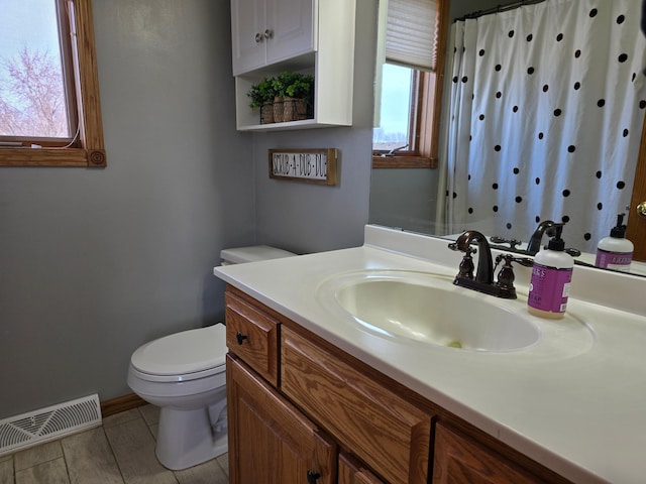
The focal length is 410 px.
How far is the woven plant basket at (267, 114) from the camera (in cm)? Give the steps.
Edges: (266, 102), (267, 124)
Real span ≈ 9.5 cm
Span in the image = √((267 − 266)² + (124 − 102)²) = 22 px
Depth = focal length × real span ÷ span in the image = 410 × 9.5 ÷ 22 = 177.0 cm
